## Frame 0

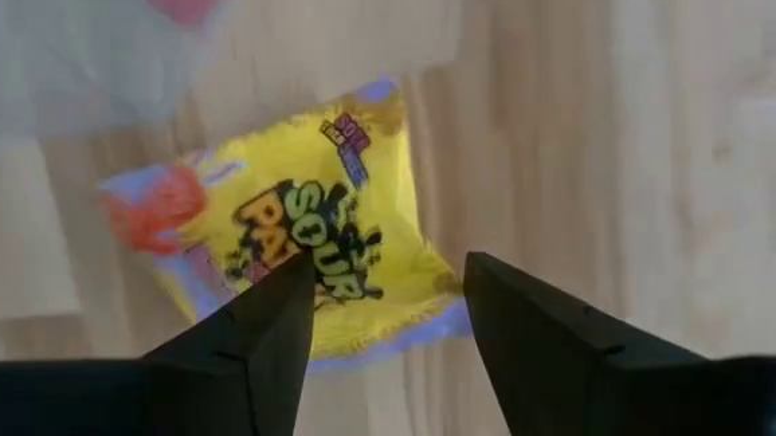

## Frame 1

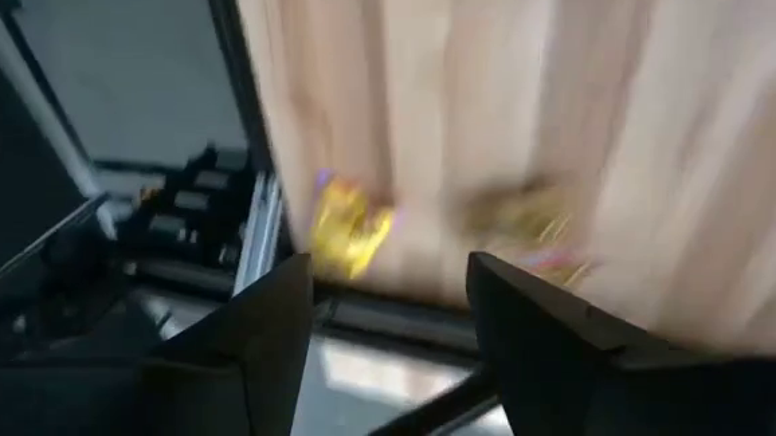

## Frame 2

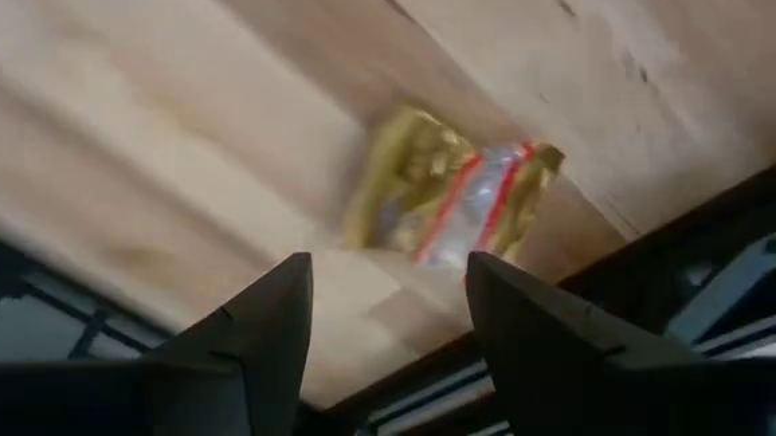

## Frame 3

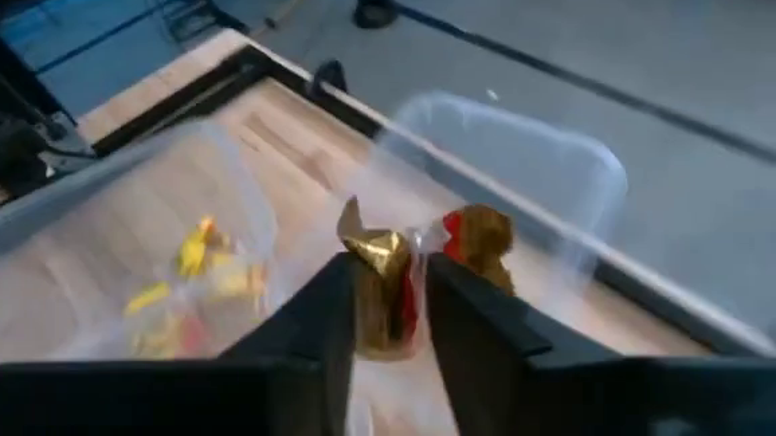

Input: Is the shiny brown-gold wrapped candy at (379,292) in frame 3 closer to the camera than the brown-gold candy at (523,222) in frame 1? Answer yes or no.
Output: yes
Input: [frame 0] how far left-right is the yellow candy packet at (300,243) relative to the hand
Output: 1.0in to the left
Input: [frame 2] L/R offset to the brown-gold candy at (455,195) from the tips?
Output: 1.3in to the right
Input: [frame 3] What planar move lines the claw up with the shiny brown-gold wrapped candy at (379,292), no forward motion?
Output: 0.2in to the left, 0.0in down
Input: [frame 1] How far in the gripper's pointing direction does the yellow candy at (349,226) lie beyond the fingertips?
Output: around 8.4in
